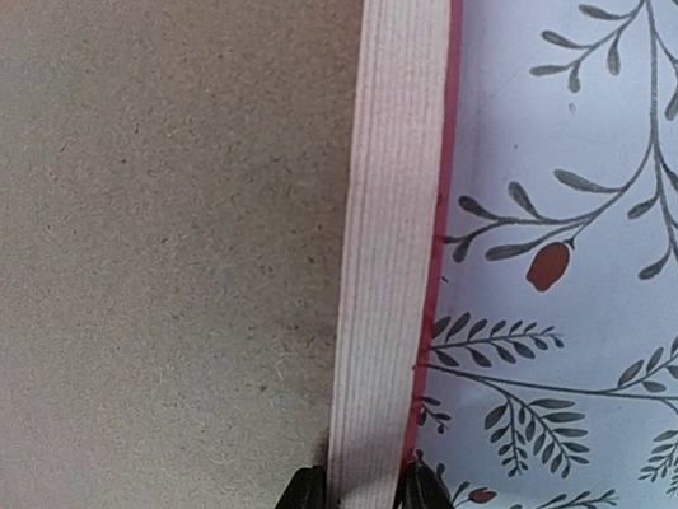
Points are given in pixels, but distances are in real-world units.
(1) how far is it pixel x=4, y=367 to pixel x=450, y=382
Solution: 183 mm.
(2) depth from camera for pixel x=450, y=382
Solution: 93 mm.
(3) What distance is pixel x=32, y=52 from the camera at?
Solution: 117 mm.
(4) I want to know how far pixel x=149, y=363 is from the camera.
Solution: 114 mm.
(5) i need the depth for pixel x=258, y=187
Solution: 96 mm.
